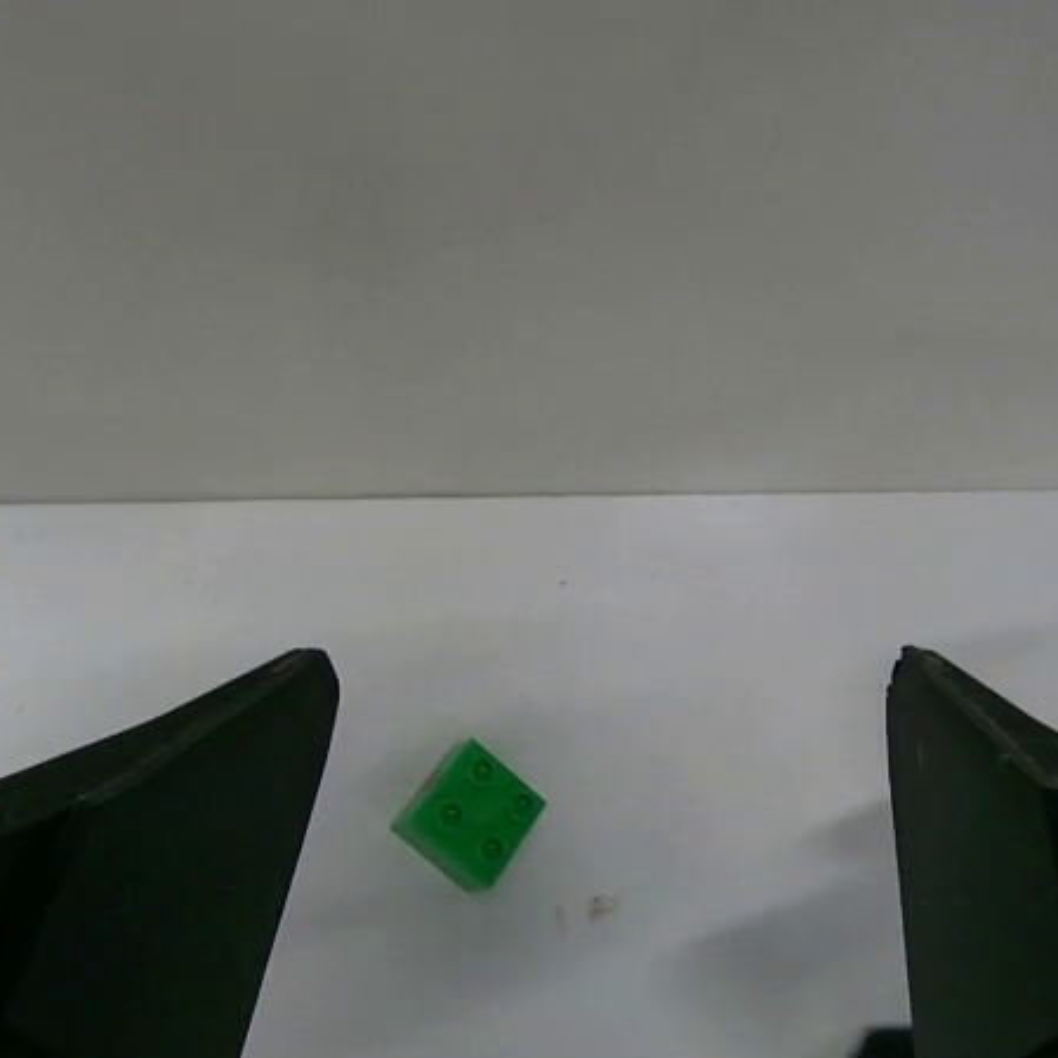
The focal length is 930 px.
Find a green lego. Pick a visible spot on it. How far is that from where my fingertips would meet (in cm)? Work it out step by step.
Where the fingertips would meet: at (575, 678), depth ≈ 14.9 cm
Green lego: at (474, 811), depth ≈ 27.3 cm
Forward = object depth − fingertip depth = 27.3 − 14.9 = 12.4 cm
Right of the fingertips ≈ -3.5 cm
Down from the fingertips ≈ 5.3 cm
Straight-line distance = √(forward² + right² + down²) = √(12.4² + (-3.5)² + 5.3²) = 13.9 cm
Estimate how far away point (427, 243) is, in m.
0.186
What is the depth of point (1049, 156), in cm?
20.3
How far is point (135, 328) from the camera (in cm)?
19.4
